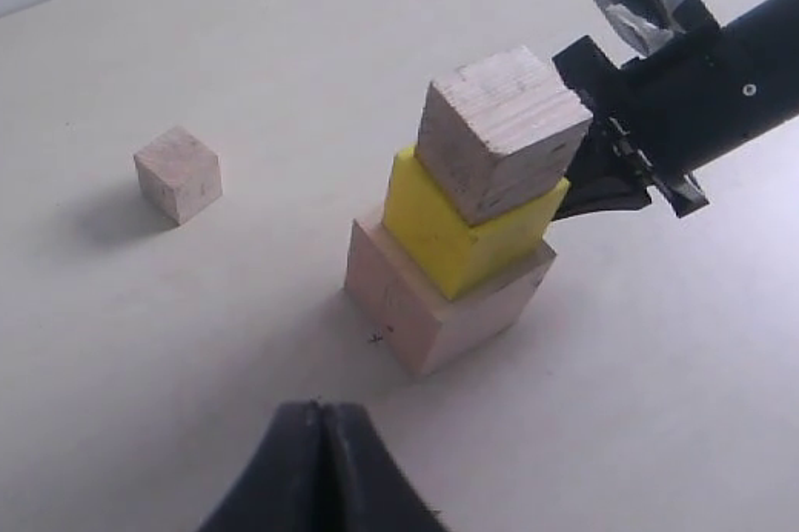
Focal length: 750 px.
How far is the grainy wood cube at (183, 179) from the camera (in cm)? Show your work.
Real size ≈ 5.2 cm
Opposite edges: (155, 141), (203, 207)
Size in the image = √((203 − 155)² + (207 − 141)²) = 82 px
Distance = focal length × real size ÷ size in the image = 750 × 5.2 ÷ 82 = 47.6 cm
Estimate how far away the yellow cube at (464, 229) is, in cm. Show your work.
Real size ≈ 8.0 cm
Opposite edges: (384, 213), (536, 245)
Size in the image = √((536 − 384)² + (245 − 213)²) = 155 px
Distance = focal length × real size ÷ size in the image = 750 × 8.0 ÷ 155 = 38.7 cm
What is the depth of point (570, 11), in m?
0.634
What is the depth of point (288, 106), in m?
0.563
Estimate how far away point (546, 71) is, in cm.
32.9
